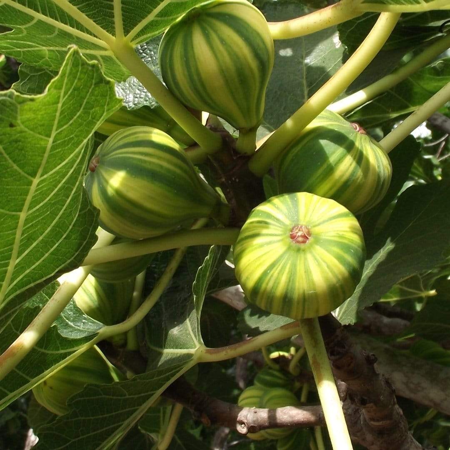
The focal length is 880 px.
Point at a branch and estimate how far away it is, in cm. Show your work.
Location: (241, 414)
Opposite edges: (162, 394), (321, 425)
Size in the image = √((321 − 162)² + (425 − 394)²) = 162 px
Actual size ≈ 7.7 cm
Depth = focal length × actual size ÷ size in the image = 880 × 7.7 ÷ 162 = 41.8 cm
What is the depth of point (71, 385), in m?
0.422
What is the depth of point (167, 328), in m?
0.422
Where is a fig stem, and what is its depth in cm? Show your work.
Location: (324, 95)
Opposite edges: (252, 172), (399, 15)
Size in the image = √((399 − 252)² + (172 − 15)²) = 215 px
Actual size ≈ 8.1 cm
Depth = focal length × actual size ÷ size in the image = 880 × 8.1 ÷ 215 = 33.2 cm
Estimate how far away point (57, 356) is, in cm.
36.4
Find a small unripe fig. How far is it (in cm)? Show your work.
Location: (147, 186)
Opposite edges: (90, 163), (226, 215)
Size in the image = √((226 − 90)² + (215 − 163)²) = 146 px
Actual size ≈ 5.4 cm
Depth = focal length × actual size ÷ size in the image = 880 × 5.4 ÷ 146 = 32.5 cm
